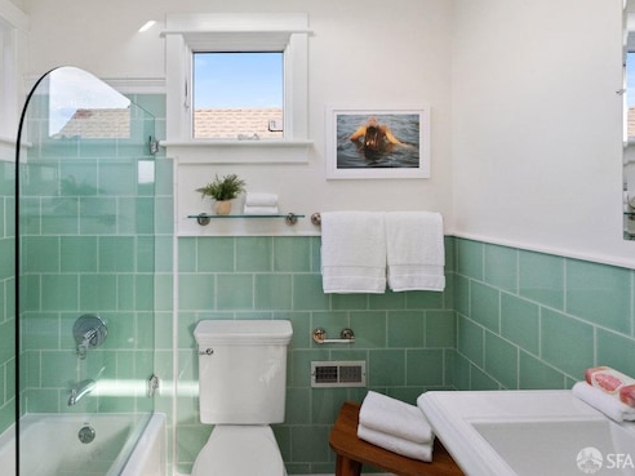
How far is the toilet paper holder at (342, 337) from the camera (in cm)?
186.8
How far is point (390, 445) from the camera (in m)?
1.438
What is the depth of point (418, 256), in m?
1.765
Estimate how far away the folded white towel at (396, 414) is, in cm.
148.1
